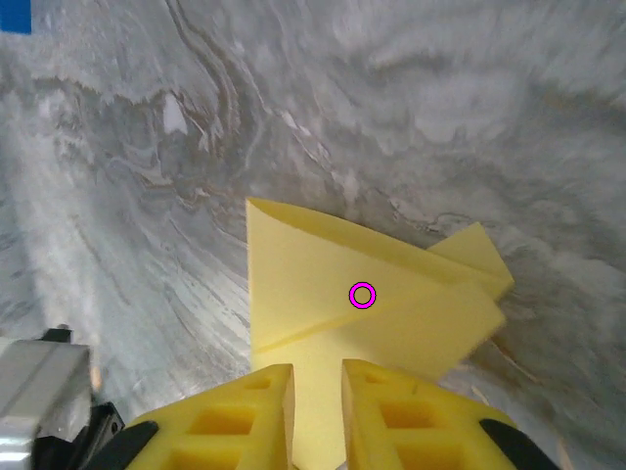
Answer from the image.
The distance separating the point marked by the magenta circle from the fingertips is 1.2 in.
